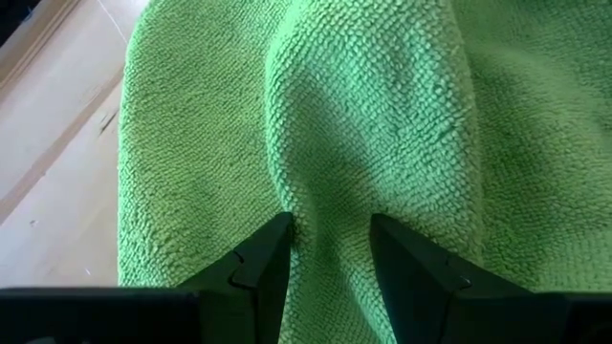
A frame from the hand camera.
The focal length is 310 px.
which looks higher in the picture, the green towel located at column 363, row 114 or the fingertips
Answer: The green towel located at column 363, row 114.
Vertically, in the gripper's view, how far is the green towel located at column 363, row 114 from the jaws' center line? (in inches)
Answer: Up 1.5 inches.
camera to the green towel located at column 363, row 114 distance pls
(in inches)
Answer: 4.3 inches.
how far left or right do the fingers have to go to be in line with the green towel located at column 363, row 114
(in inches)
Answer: Right 0.4 inches.
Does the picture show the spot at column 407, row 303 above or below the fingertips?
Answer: Below.
